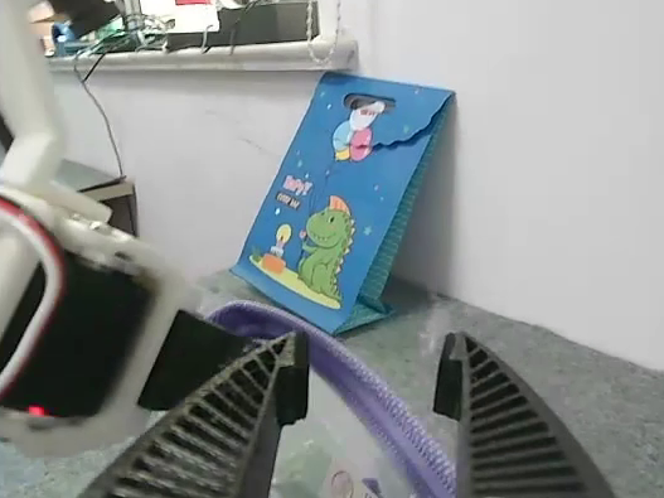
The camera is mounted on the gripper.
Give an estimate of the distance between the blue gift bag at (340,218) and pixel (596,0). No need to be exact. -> 0.30 meters
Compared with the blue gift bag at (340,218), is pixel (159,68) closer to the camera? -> No
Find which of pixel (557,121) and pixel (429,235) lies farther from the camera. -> Pixel (429,235)
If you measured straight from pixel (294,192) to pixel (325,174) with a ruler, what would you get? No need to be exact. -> 0.05 meters
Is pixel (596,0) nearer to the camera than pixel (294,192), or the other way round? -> Pixel (596,0)
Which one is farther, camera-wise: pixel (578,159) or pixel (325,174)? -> Pixel (325,174)
